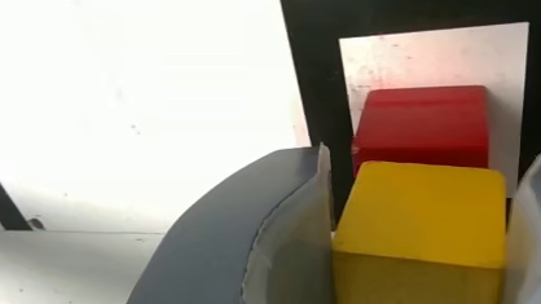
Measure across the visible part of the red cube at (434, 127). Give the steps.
Real size ~ 4.1 cm
Edge pixels: (358, 129), (490, 126)
Size in pixels = sqrt((490 - 358)**2 + (129 - 126)**2) = 132 px
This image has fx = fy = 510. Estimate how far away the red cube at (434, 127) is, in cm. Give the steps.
Depth = focal length * real size / size in pixels = 510 * 4.1 / 132 = 15.8 cm
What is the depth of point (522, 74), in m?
0.17
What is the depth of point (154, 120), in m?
0.21
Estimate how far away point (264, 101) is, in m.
0.20
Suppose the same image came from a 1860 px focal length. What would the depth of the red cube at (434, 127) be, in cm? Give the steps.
Depth = focal length * real size / size in pixels = 1860 * 4.1 / 132 = 57.8 cm
